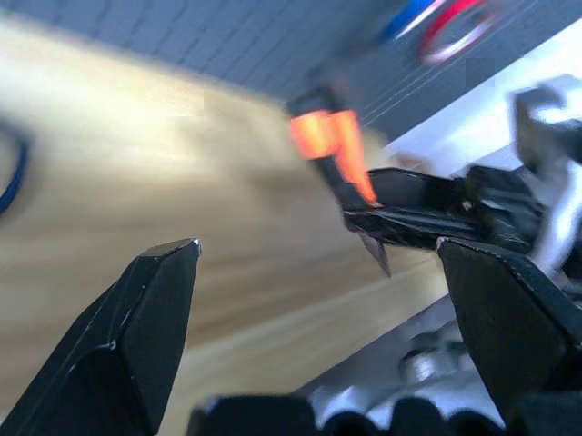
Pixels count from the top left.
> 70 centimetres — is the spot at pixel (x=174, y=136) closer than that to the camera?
Yes.
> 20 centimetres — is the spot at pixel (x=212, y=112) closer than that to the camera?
No.
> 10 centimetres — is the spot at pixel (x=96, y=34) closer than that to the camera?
No.
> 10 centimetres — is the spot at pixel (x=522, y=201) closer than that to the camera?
No.
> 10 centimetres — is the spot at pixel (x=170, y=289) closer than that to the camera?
Yes.
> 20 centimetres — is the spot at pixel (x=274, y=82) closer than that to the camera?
No.
